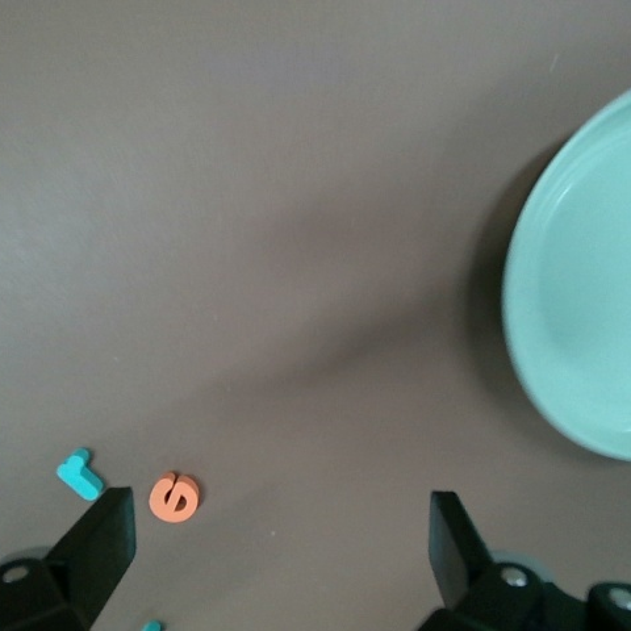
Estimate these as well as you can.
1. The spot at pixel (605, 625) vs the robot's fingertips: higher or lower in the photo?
lower
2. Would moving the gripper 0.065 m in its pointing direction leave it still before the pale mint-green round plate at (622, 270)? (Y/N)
Y
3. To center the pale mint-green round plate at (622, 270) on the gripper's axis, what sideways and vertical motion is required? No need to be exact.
17 cm right / 7 cm up
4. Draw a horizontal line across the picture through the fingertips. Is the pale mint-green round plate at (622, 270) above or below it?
above
